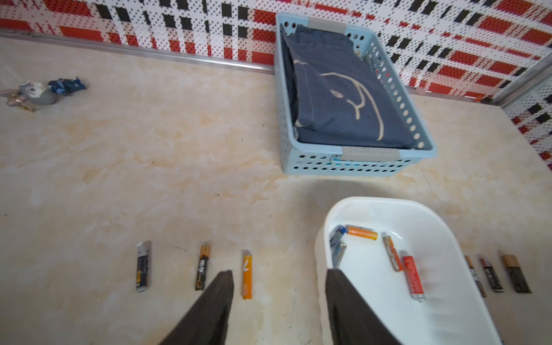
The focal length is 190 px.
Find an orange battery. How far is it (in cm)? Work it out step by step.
Location: (359, 231)
Edges: (346, 228), (378, 236)
Span in the image = √((378 − 346)² + (236 − 228)²) = 33 px
Physical span ≈ 4.6 cm
Distance = focal length × physical span ÷ span in the image = 190 × 4.6 ÷ 33 = 26.5 cm
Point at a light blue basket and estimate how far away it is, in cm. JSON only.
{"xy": [305, 158], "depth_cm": 25.9}
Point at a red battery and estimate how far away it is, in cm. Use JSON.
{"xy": [415, 284], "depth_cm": 24.7}
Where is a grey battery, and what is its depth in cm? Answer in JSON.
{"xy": [144, 247], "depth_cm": 22.1}
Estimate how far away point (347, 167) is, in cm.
29.0
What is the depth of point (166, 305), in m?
0.202
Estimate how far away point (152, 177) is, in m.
0.262
